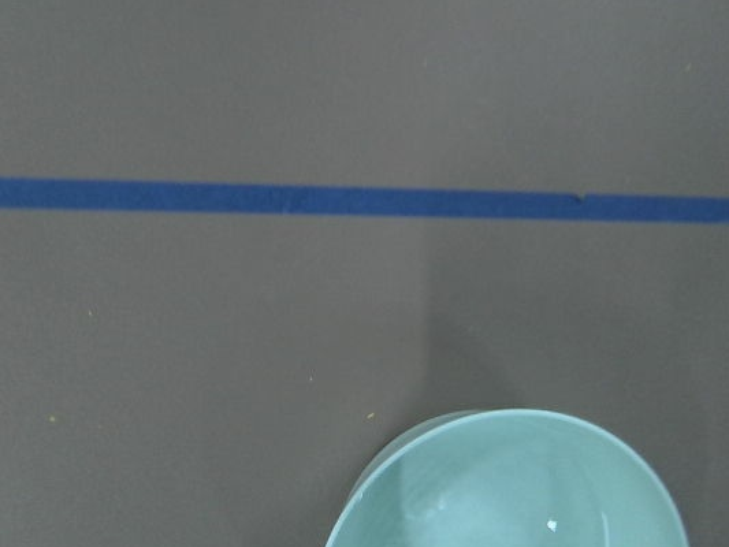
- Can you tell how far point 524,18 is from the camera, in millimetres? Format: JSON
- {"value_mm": 233}
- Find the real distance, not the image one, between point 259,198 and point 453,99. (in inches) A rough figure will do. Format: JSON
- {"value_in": 3}
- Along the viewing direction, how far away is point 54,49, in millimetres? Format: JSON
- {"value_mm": 214}
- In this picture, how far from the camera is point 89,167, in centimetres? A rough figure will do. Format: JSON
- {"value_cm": 22}
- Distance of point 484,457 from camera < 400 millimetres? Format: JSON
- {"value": true}
